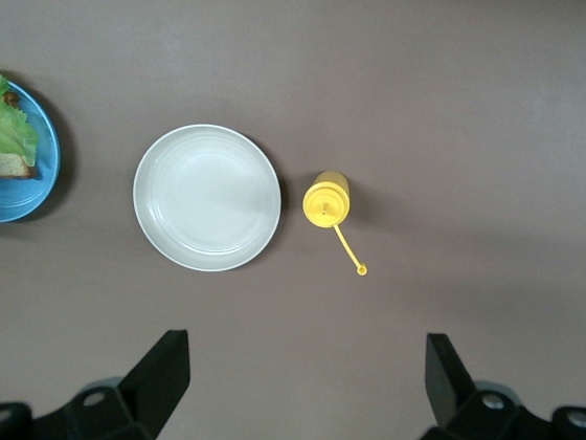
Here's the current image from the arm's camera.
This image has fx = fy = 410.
the plate at (205, 188) real width ... 7.7 in
